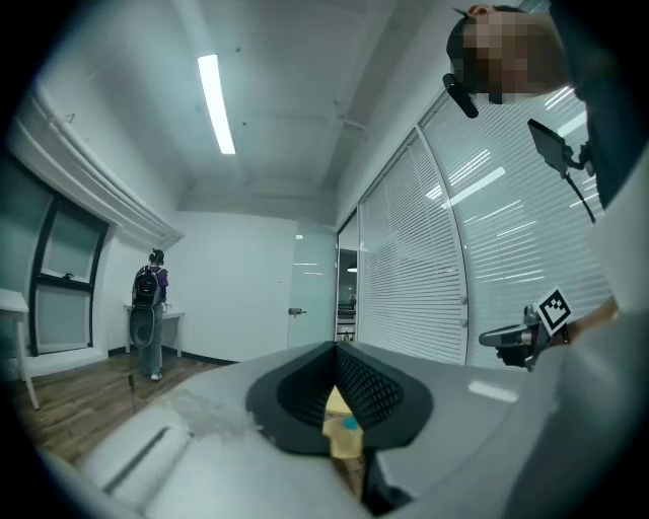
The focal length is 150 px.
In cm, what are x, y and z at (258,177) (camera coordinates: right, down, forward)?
(-138.6, -167.3, 266.9)

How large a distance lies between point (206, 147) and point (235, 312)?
2.739 metres

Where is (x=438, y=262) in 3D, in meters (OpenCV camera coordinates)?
(0.596, 0.001, 0.721)

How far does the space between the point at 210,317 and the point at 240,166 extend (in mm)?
2521

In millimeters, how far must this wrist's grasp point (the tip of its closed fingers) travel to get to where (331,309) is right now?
2304

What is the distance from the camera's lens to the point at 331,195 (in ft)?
9.902

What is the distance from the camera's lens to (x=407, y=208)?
1.008 m

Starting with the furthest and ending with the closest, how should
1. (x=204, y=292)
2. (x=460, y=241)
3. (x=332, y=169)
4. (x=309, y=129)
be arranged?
(x=332, y=169) → (x=204, y=292) → (x=309, y=129) → (x=460, y=241)

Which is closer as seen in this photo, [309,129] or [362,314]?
[362,314]

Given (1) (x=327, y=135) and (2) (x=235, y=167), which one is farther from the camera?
(2) (x=235, y=167)

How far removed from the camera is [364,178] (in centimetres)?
166.6

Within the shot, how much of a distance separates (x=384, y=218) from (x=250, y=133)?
2.294 m

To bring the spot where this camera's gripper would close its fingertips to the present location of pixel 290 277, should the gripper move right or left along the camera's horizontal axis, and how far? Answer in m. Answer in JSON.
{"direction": "left", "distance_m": 0.607}

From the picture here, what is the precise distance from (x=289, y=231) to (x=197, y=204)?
1.945 m

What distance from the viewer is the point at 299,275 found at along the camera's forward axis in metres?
1.915

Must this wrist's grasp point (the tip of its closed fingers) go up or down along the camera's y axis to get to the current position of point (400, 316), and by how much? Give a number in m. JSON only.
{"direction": "down", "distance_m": 0.333}

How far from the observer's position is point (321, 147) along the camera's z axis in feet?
6.620

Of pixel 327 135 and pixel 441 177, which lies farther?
pixel 327 135

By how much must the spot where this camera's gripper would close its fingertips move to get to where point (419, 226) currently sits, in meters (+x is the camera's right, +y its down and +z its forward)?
(0.582, -0.282, 0.781)

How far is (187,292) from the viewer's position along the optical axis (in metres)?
1.935

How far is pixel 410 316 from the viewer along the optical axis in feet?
2.890

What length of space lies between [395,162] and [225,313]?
2879 millimetres

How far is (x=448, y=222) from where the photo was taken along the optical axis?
26.10 inches

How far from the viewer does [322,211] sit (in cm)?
292.5

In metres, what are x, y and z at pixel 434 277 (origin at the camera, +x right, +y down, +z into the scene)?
(0.584, 0.085, 0.739)

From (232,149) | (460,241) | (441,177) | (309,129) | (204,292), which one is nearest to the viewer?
(460,241)

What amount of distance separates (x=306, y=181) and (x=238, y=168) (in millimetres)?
1322
